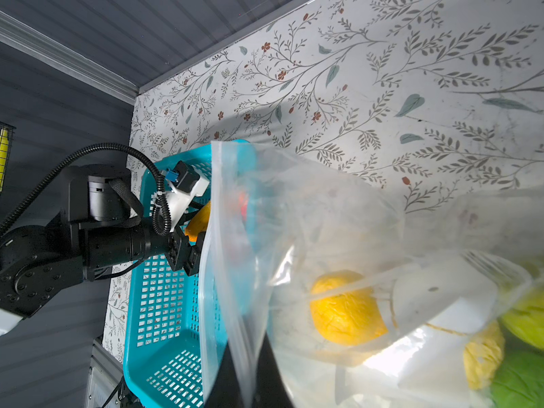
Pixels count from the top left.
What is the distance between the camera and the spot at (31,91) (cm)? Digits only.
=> 51.2
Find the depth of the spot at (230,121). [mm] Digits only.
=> 450
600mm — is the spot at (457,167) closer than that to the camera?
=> Yes.
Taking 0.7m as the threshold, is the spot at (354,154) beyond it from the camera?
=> No.
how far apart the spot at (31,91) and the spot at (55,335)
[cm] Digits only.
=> 59.8
